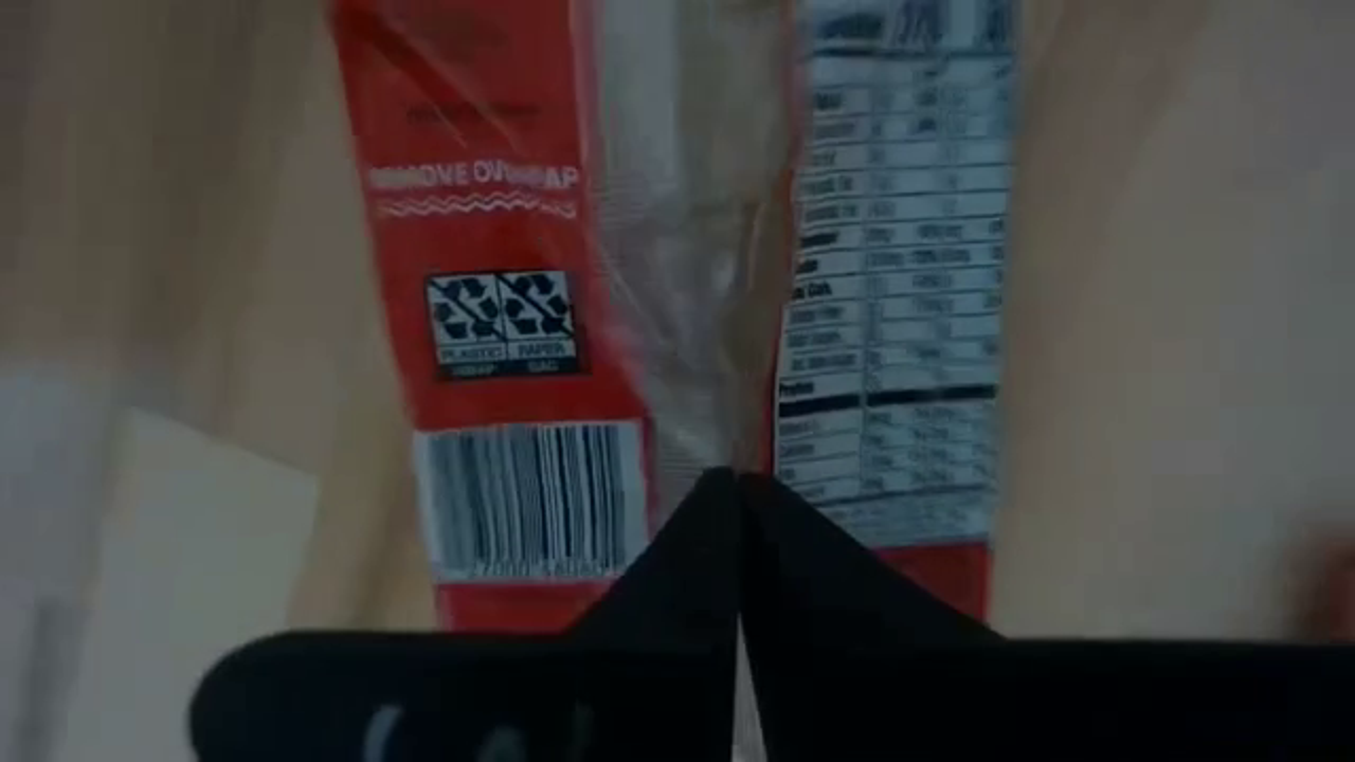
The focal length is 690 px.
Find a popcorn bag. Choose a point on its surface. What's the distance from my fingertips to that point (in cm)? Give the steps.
Where the fingertips would meet: pixel (746, 506), depth ≈ 11.0 cm
Popcorn bag: pixel (581, 128), depth ≈ 10.3 cm
Forward = object depth - fingertip depth = 10.3 - 11.0 = -0.7 cm
Right of the fingertips ≈ -2.5 cm
Down from the fingertips ≈ -5.8 cm
Straight-line distance = √(forward² + right² + down²) = √((-0.7)² + (-2.5)² + (-5.8)²) = 6.4 cm
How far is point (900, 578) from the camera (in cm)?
7.0
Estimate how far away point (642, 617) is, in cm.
6.2
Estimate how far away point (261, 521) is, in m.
0.130
